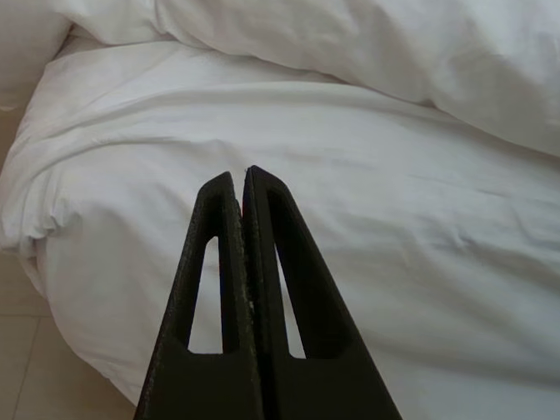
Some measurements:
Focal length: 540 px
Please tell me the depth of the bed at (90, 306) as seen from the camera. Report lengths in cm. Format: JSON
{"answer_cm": 41.5}
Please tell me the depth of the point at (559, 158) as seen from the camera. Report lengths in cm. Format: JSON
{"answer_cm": 39.7}
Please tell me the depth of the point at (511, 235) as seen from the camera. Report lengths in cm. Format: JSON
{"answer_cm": 39.3}
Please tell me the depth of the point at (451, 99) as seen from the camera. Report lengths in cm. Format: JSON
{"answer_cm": 36.8}
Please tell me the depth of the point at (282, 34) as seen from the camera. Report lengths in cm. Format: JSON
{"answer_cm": 38.4}
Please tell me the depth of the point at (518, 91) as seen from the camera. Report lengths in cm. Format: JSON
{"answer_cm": 33.7}
